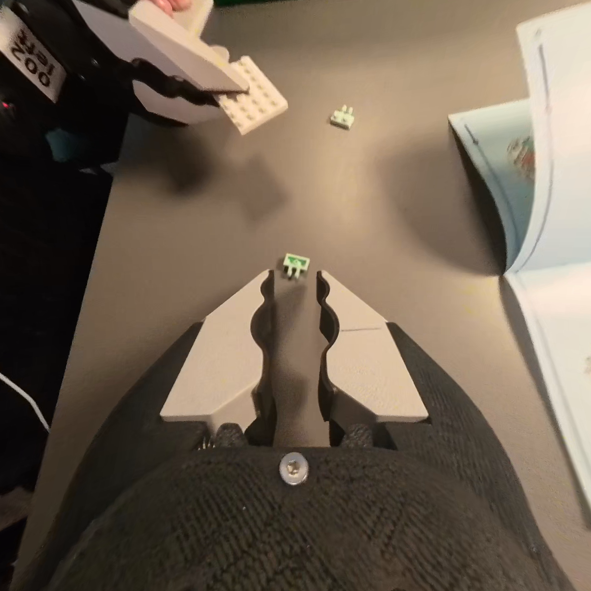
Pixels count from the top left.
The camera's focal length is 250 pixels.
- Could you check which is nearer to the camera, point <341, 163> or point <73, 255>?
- Point <341, 163>.
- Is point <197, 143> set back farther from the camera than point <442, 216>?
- Yes.
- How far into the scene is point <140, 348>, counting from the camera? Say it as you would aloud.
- One hundred seventy-two millimetres.
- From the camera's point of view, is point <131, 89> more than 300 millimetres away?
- No.
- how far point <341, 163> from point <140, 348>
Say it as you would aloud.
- One hundred ninety-four millimetres.
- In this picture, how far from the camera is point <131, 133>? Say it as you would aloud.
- Two hundred twenty-one millimetres.
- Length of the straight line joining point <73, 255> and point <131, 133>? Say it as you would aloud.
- One hundred nineteen millimetres.
